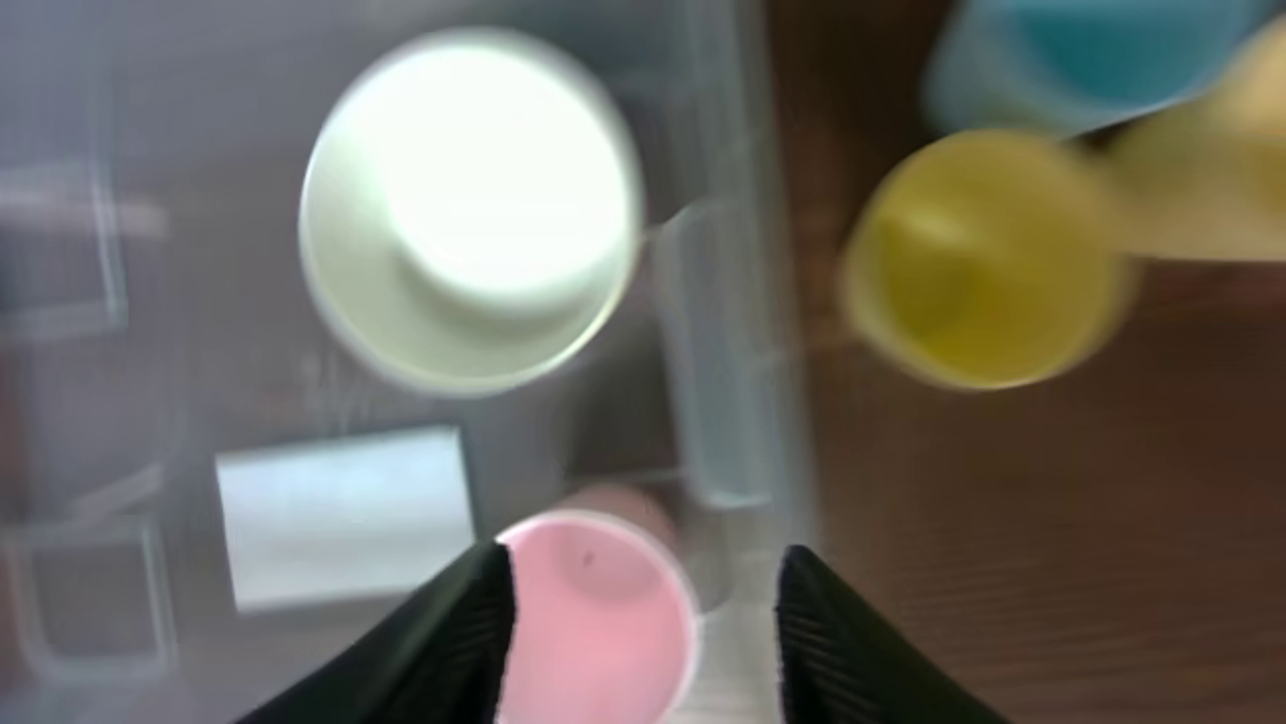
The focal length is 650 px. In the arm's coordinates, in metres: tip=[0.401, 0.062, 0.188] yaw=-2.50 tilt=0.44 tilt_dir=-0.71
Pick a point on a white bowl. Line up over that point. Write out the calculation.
White bowl: pixel (471, 204)
Going straight down, the gripper lands at: (684, 438)
Error right in the picture ≈ -0.090 m
Error up in the picture ≈ 0.101 m
Picture right, in the arm's axes = (cos(yaw), sin(yaw)) = (cos(-2.50), sin(-2.50)) = (-0.801, -0.598)
Picture up, in the arm's axes = (-sin(yaw), cos(yaw)) = (0.598, -0.801)
Move = error right · picture right + error up · picture up = -0.090 · (-0.801, -0.598) + 0.101 · (0.598, -0.801) = (0.132, -0.027) m
Goal = tip + move = (0.401, 0.062) + (0.132, -0.027) = (0.533, 0.035) m
Distance to move = √(0.132² + (-0.027)²) = 0.135 m
Lined up already (within 0.02 m)? 0.135 ≥ 0.02, so no
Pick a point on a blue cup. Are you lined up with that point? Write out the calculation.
Blue cup: pixel (1055, 67)
Going straight down, the gripper lands at: (684, 438)
Error right in the picture ≈ 0.117 m
Error up in the picture ≈ 0.125 m
Picture right, in the arm's axes = (cos(yaw), sin(yaw)) = (cos(-2.50), sin(-2.50)) = (-0.801, -0.598)
Picture up, in the arm's axes = (-sin(yaw), cos(yaw)) = (0.598, -0.801)
Move = error right · picture right + error up · picture up = 0.117 · (-0.801, -0.598) + 0.125 · (0.598, -0.801) = (-0.019, -0.170) m
Goal = tip + move = (0.401, 0.062) + (-0.019, -0.170) = (0.382, -0.108) m
Distance to move = √((-0.019)² + (-0.170)²) = 0.171 m
Lined up (within 0.02 m)? 0.171 ≥ 0.02, so no
